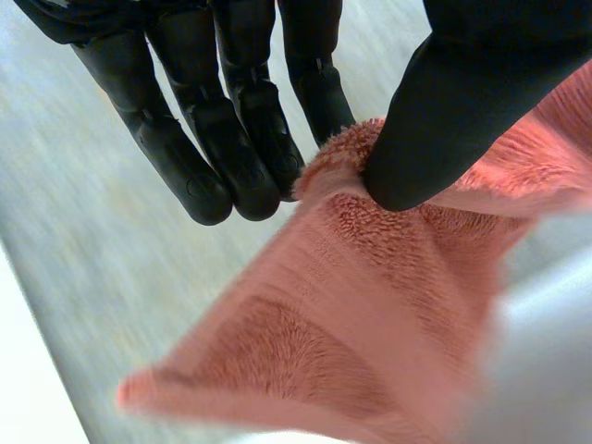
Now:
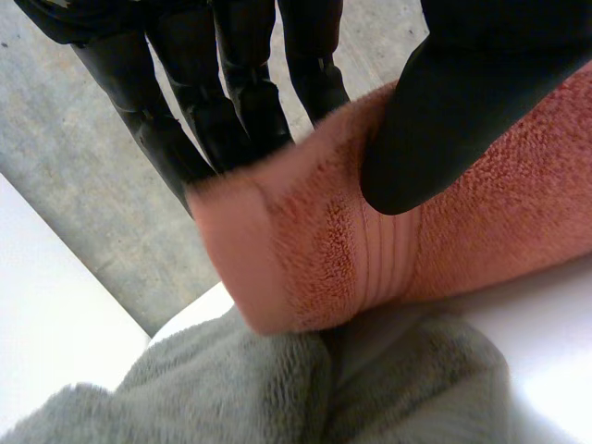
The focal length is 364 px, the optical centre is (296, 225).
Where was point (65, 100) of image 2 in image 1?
[110, 240]
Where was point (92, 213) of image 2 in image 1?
[102, 355]
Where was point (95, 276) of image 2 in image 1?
[84, 425]
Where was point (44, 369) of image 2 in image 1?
out of view
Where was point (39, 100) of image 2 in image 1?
[86, 237]
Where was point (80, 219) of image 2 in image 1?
[87, 360]
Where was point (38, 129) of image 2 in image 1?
[76, 263]
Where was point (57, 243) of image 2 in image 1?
[56, 385]
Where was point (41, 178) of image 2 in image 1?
[63, 312]
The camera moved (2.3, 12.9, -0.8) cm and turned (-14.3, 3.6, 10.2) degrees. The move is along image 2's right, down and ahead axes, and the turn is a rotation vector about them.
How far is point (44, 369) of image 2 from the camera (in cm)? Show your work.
Same point in image 1: out of view, so can't triangulate
Depth ≈ 39.9 cm
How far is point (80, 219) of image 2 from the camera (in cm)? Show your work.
Same point in image 1: (87, 360)
Lens distortion: small
With the camera's turn undone = (87, 360) rotated by (14.3, -3.6, -10.2) degrees = (90, 302)
Disparity in y = 302 - 219 = 83 px
Pixels from centre = 302 - 225 = 77 px
Depth = (focal length · move down - pixels from centre · move ahead) / disparity = (364 · 12.9 - 77 · (-0.8)) / 83 = (4695.6 - (-61.6)) / 83 = 4757.2 / 83 = 57.3 cm
